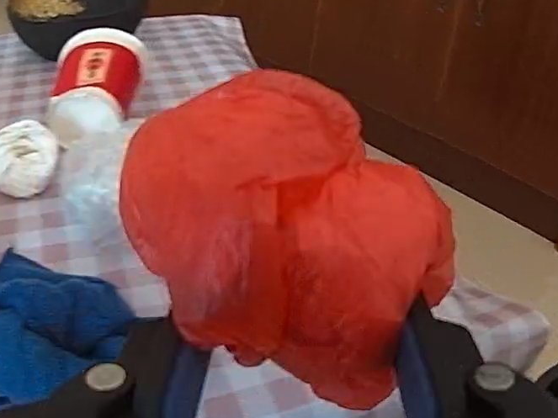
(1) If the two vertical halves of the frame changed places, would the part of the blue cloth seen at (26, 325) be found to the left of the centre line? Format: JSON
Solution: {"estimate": "no"}
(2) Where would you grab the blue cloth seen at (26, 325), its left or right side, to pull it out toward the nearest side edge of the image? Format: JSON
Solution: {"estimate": "left"}
